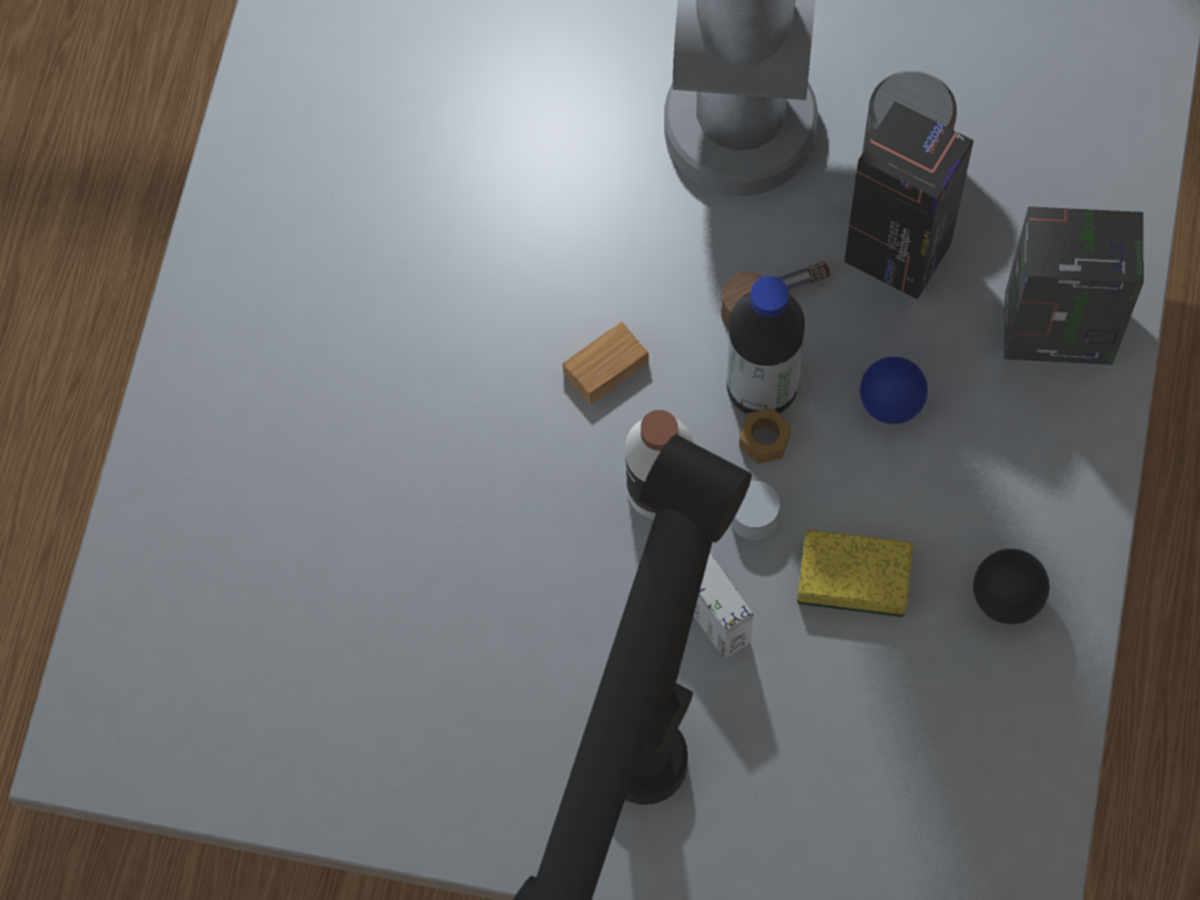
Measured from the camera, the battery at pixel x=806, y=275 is 7.6ft away.
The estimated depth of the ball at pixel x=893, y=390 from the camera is 7.3ft.
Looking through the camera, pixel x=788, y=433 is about 7.4ft away.
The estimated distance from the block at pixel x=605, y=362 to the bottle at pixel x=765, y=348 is 0.6ft.
